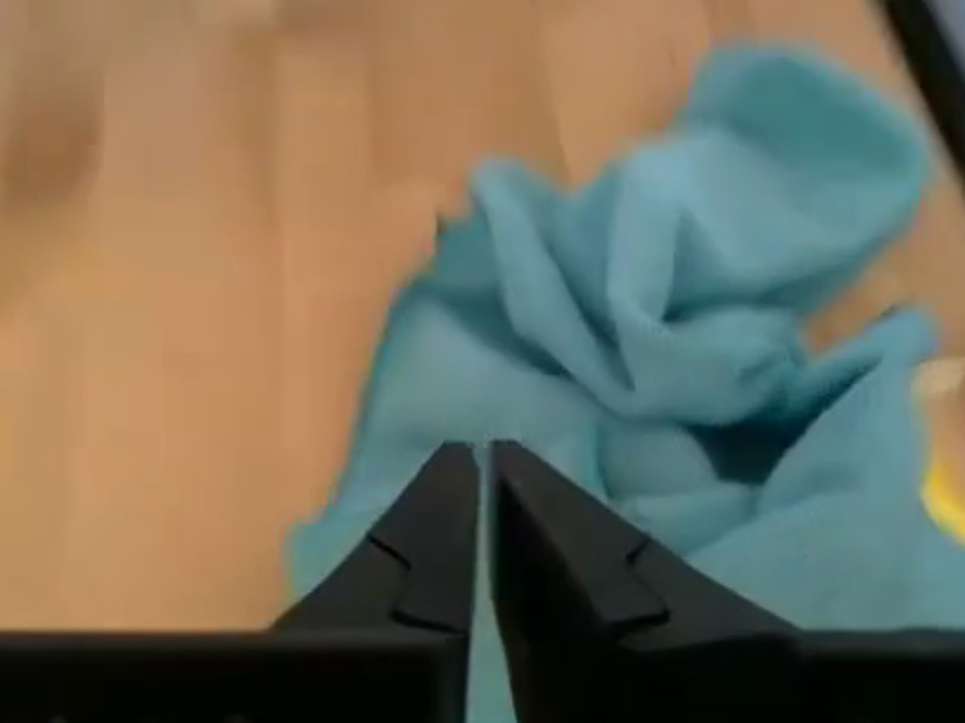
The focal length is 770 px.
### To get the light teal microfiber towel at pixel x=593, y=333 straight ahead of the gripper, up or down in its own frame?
down

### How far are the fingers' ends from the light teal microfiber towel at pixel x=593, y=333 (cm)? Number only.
17.4

